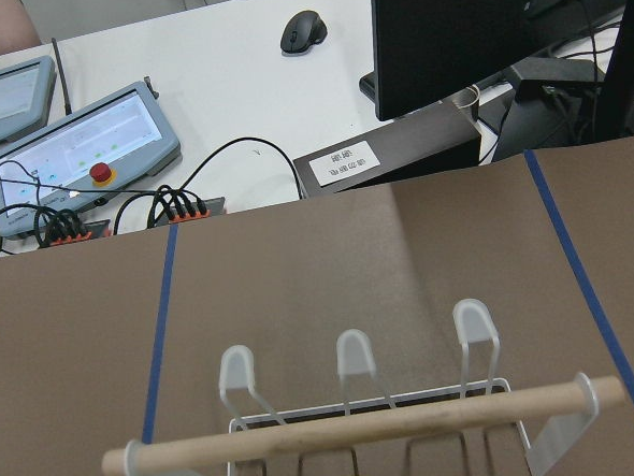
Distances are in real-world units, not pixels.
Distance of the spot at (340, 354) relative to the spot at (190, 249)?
The Euclidean distance from the spot at (190, 249) to the spot at (340, 354) measures 12.3 inches.

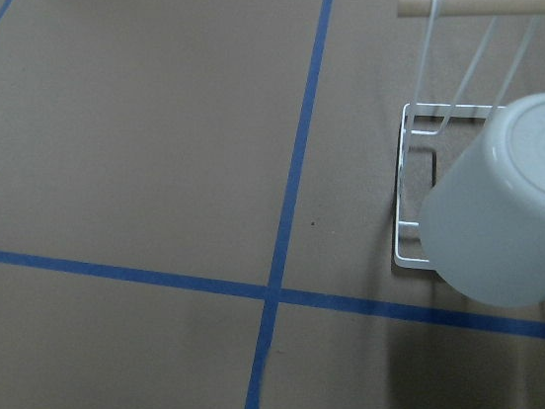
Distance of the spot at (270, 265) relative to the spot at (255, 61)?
The Euclidean distance from the spot at (255, 61) to the spot at (270, 265) measures 8.0 inches.

